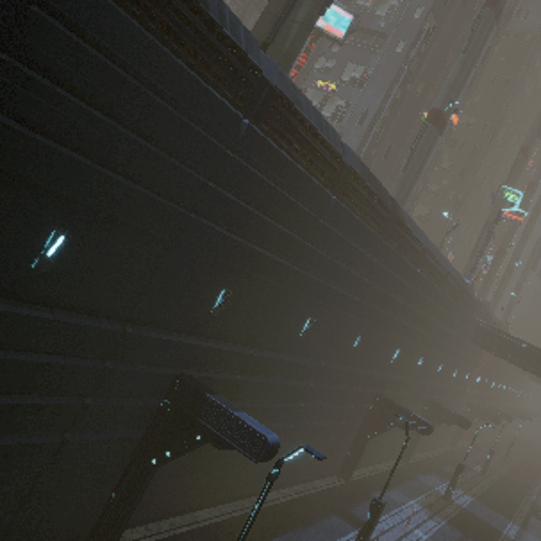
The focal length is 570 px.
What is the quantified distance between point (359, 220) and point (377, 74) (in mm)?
22074

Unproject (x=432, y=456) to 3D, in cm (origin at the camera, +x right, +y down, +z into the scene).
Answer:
(1442, 1590, 5003)

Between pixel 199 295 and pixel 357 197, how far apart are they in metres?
8.39

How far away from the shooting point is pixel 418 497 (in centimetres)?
3604

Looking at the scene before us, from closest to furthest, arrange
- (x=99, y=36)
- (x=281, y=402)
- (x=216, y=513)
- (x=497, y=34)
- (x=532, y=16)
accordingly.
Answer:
(x=99, y=36) < (x=216, y=513) < (x=281, y=402) < (x=497, y=34) < (x=532, y=16)

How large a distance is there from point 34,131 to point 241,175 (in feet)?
18.9

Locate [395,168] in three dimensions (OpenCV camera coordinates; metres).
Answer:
(10.47, -8.51, 45.56)

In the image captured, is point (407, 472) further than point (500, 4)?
Yes

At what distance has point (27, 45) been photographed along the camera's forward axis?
33.1ft

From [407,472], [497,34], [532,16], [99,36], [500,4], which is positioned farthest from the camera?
[532,16]

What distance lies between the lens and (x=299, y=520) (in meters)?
25.0

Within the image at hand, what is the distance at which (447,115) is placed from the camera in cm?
3558

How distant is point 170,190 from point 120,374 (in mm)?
4890

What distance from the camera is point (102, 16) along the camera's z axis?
35.3 ft

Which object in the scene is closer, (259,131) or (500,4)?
(259,131)

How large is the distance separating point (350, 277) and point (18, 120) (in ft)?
50.4

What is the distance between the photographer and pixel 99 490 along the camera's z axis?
56.9 ft

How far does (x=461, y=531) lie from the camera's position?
3344 cm

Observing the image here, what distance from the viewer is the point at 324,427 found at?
92.7 feet

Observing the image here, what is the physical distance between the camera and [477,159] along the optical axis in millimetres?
60452

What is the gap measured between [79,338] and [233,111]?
634cm

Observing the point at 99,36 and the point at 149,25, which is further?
the point at 149,25

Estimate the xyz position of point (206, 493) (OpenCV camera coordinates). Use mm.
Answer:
(-2028, 7813, 22244)
